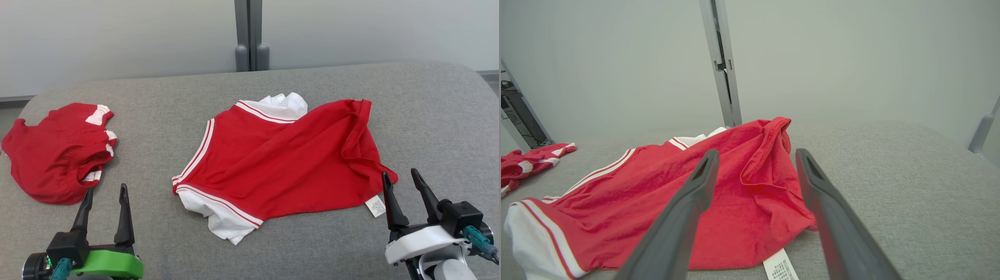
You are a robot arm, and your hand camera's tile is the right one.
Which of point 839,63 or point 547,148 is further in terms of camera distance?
point 839,63

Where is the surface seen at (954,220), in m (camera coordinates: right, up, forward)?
(0.229, -0.090, 0.205)

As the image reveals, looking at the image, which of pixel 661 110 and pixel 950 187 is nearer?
pixel 950 187

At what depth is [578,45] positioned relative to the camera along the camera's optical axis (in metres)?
0.711

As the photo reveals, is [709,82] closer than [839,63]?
No

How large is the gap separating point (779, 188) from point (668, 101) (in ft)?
2.304

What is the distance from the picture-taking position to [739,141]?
29.7 cm

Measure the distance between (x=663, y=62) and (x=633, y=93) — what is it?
0.195 metres

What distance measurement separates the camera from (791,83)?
27.06 inches

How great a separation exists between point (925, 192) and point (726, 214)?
257 millimetres

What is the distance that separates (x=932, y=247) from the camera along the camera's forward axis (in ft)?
0.606

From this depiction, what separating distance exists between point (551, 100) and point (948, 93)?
160.7cm

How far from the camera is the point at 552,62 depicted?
75.5 centimetres

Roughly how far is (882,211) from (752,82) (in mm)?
580

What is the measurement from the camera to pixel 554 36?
703mm

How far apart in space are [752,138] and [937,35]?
0.709 m

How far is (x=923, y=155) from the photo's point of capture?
31.1 cm

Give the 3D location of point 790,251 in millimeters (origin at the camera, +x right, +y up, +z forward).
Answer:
(42, -116, 199)

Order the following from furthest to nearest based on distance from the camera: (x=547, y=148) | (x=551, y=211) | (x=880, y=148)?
(x=547, y=148) > (x=880, y=148) > (x=551, y=211)

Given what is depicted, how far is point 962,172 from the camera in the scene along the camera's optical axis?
0.267 meters

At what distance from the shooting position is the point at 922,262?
0.175 metres

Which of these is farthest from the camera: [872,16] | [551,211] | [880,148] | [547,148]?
[872,16]

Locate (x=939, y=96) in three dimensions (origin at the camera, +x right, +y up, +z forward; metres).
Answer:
(0.654, 0.151, 0.643)
